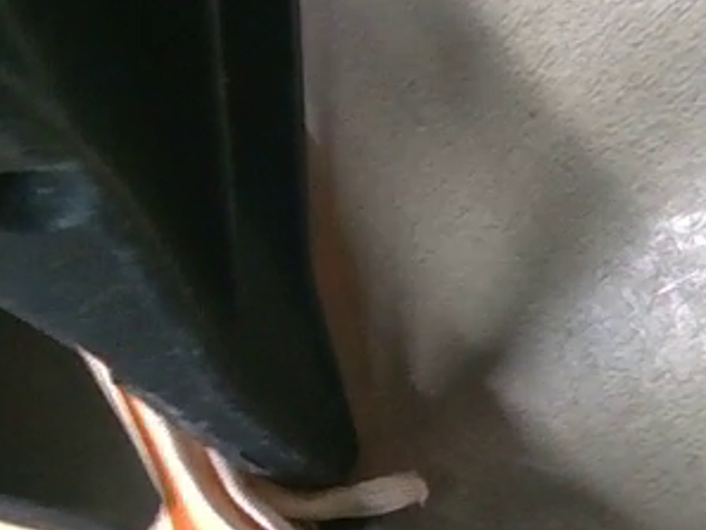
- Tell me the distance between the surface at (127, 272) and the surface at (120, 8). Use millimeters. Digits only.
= 32
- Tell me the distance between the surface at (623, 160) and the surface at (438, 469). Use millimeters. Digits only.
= 50
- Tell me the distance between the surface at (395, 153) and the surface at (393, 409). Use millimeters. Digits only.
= 36
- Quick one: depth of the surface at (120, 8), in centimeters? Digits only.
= 10.1
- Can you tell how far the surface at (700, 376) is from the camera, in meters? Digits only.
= 0.112
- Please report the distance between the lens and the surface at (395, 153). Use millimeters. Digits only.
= 135
